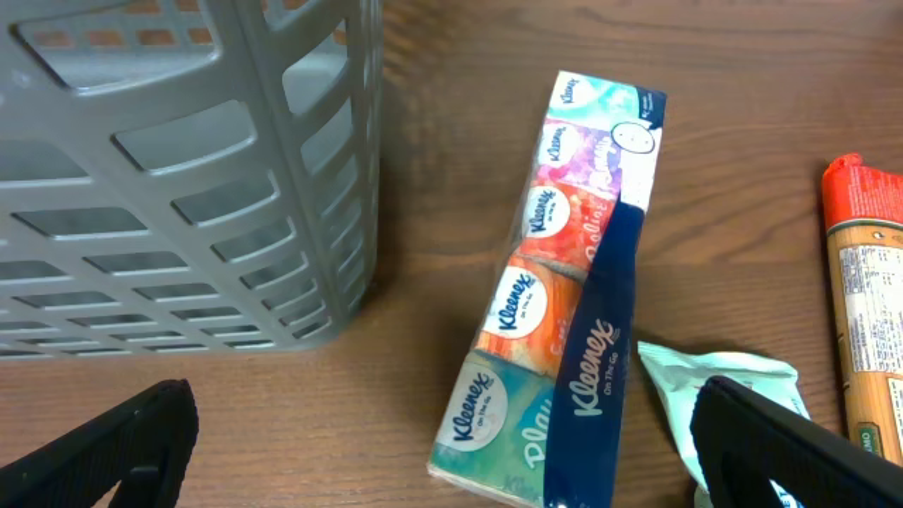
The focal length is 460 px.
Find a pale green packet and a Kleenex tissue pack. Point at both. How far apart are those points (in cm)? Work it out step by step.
Pale green packet: pixel (487, 457), depth ≈ 18.3 cm
Kleenex tissue pack: pixel (525, 449), depth ≈ 18.3 cm
Offset in the image plane ≈ 1.6 cm
Depth offset = 18.3 - 18.3 = 0.0 cm
Distance = √(offset in the image plane² + depth offset²) = √(1.6² + 0.0²) = 1.6 cm
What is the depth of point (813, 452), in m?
0.065
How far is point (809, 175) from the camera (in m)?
0.336
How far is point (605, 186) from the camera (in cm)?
25.1
